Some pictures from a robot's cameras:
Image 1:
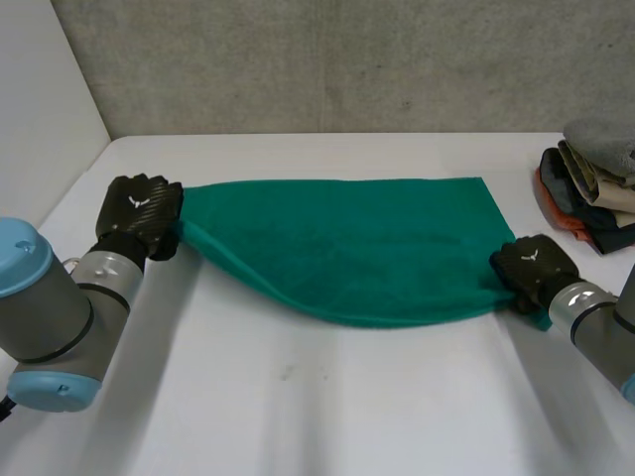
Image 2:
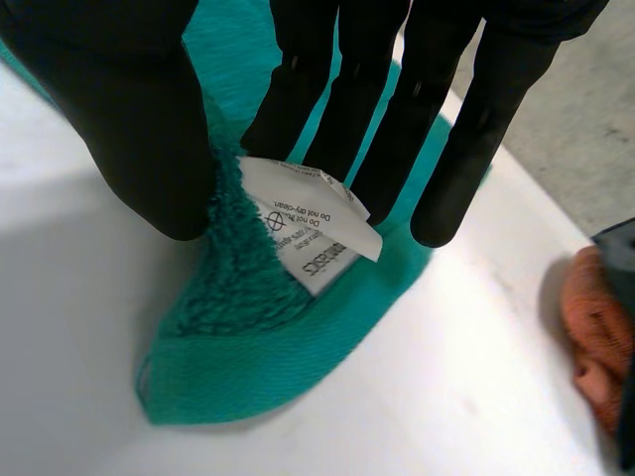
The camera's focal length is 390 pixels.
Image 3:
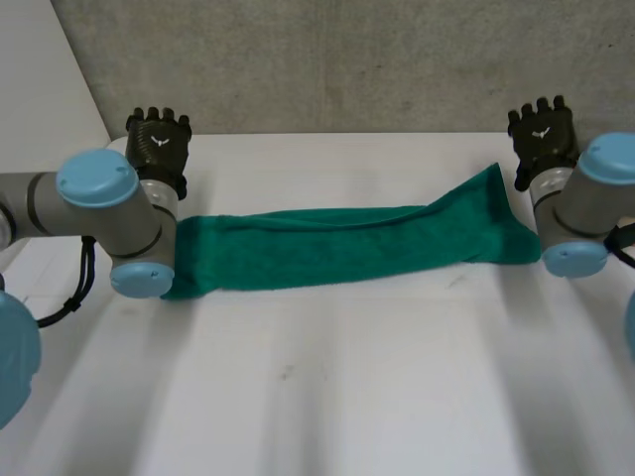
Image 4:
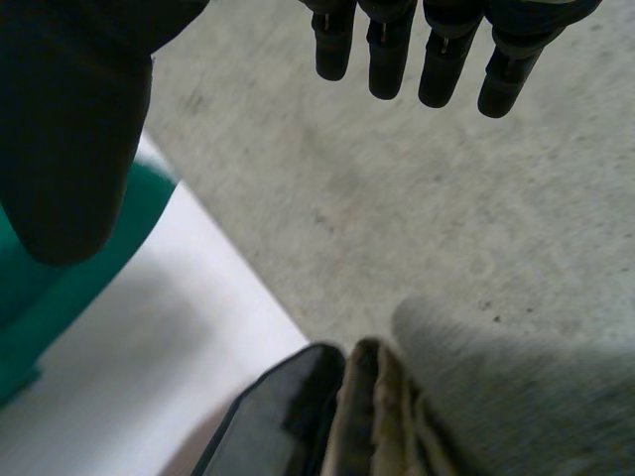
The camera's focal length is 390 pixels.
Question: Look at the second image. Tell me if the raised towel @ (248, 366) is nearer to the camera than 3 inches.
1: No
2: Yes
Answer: 1: No

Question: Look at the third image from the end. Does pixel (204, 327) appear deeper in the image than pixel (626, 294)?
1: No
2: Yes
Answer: 1: No

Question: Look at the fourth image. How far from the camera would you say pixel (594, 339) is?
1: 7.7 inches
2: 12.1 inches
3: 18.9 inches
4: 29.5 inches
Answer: 3: 18.9 inches

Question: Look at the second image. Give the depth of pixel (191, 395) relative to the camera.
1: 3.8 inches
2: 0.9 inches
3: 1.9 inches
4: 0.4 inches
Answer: 1: 3.8 inches

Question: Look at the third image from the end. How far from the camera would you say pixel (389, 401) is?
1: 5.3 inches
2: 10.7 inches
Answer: 1: 5.3 inches

